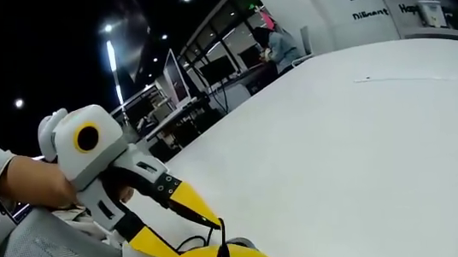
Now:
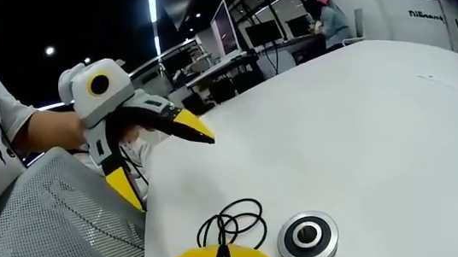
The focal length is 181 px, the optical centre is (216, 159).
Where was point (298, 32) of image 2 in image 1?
[250, 63]
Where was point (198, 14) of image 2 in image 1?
[155, 59]
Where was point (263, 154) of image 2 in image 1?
[208, 197]
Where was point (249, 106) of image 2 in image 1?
[200, 152]
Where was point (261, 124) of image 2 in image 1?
[208, 168]
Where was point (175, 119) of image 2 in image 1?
moved
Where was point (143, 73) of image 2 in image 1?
hidden
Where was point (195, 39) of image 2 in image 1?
[155, 84]
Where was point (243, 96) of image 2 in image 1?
[196, 142]
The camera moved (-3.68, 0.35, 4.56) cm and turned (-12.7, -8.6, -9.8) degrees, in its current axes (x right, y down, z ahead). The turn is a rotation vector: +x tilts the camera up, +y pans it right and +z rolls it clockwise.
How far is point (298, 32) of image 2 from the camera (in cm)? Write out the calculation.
In image 1: (250, 63)
Lens distortion: too large to triangulate
Depth ≈ 229.1 cm
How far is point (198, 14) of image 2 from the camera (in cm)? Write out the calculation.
In image 1: (155, 59)
Lens distortion: too large to triangulate
Depth ≈ 357.6 cm
